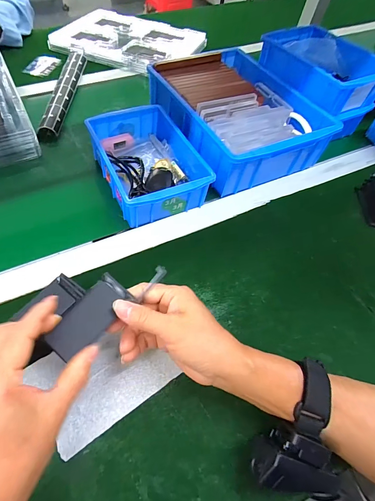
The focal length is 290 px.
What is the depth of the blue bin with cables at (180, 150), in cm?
46.0
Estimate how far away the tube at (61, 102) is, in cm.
62.7
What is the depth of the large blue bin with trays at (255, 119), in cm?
51.9
